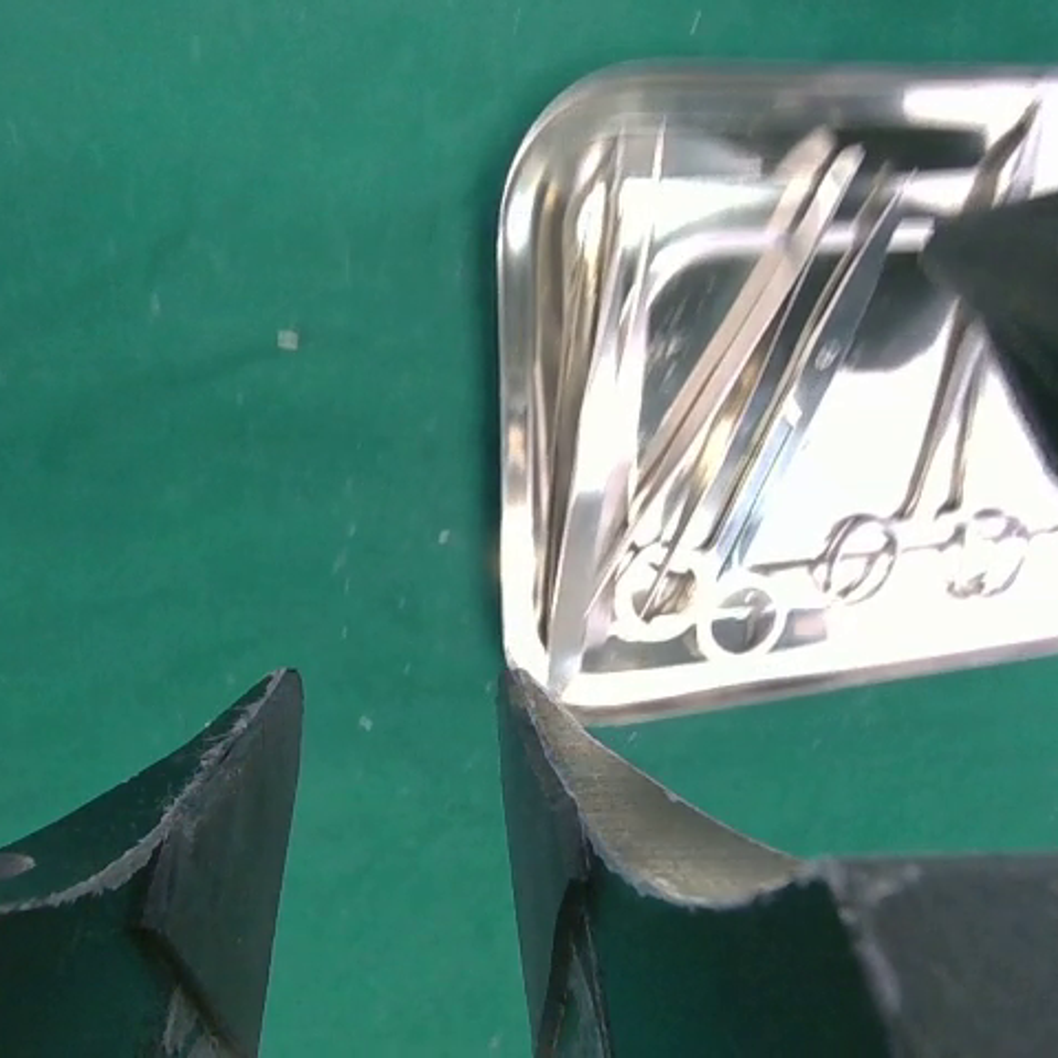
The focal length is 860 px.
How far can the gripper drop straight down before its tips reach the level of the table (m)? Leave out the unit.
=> 0.075
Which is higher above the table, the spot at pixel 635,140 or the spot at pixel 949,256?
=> spot at pixel 949,256
